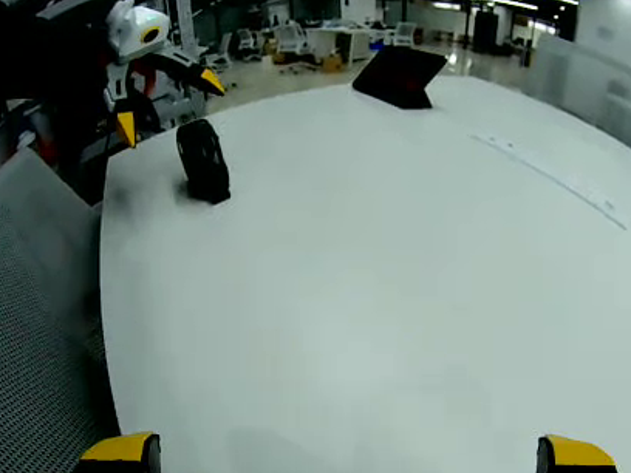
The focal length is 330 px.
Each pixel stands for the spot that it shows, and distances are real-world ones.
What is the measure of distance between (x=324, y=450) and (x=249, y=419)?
5.1 centimetres

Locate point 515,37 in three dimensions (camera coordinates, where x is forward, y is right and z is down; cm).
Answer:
(429.2, 340.7, -375.2)

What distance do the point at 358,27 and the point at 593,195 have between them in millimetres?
4634

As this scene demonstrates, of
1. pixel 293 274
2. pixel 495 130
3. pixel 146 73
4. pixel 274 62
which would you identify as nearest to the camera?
pixel 293 274

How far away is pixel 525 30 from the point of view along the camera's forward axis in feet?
13.33

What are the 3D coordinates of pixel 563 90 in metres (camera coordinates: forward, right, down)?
(0.824, 0.840, -0.555)

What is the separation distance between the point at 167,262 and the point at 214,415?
0.17m

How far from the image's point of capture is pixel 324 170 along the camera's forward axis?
410mm

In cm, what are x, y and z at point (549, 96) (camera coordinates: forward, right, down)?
(87.4, 80.7, -53.7)

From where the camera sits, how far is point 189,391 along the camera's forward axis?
196 mm

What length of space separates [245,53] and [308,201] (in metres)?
5.30

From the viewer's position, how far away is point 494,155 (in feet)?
1.46

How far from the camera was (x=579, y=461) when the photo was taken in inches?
2.30

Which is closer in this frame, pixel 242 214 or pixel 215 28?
pixel 242 214

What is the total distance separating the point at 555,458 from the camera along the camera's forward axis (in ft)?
0.21

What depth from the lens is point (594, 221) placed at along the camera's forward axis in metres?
0.32

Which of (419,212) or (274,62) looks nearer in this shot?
(419,212)

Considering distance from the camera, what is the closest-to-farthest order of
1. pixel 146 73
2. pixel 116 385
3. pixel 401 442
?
pixel 401 442 → pixel 116 385 → pixel 146 73

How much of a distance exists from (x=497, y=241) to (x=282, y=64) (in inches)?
184.22

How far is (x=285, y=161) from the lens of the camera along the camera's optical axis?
1.429 feet

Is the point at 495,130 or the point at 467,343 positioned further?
the point at 495,130

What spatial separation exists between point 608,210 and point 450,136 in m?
0.28

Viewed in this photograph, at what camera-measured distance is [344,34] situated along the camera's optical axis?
3761mm
